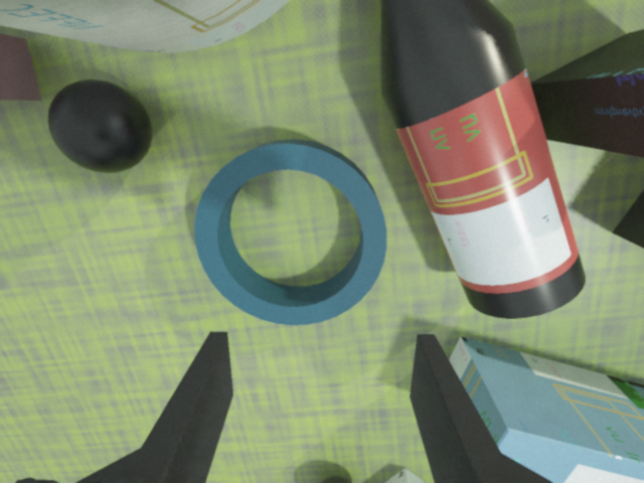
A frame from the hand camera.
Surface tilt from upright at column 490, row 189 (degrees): 77°
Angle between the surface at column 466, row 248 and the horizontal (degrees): 51°
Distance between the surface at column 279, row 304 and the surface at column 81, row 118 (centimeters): 13 centimetres
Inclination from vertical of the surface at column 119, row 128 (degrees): 40°
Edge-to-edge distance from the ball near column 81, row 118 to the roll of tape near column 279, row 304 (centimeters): 3 centimetres
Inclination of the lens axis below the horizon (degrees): 69°
